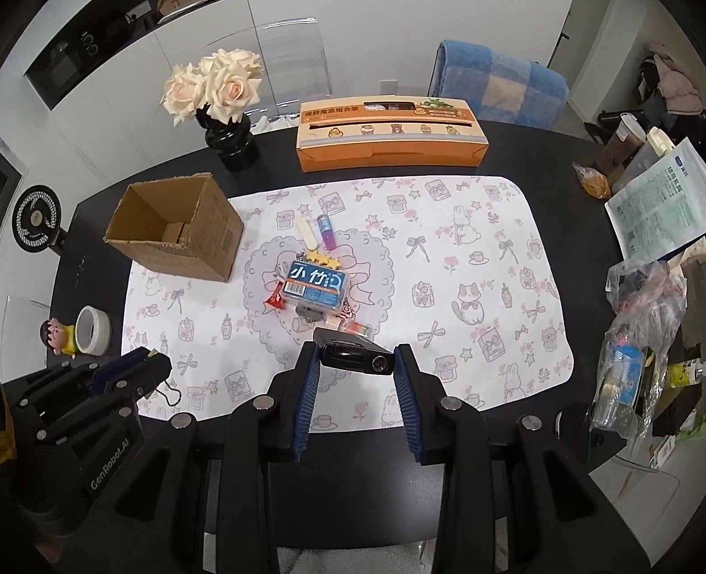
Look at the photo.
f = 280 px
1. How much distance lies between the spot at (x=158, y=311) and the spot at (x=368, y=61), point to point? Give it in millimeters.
1268 millimeters
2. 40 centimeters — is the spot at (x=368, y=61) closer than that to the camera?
No
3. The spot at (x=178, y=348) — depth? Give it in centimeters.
37.7 centimeters
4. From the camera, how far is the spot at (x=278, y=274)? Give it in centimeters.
40.9 centimeters
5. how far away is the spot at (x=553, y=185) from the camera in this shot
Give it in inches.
17.7 inches
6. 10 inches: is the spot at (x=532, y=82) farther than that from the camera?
Yes
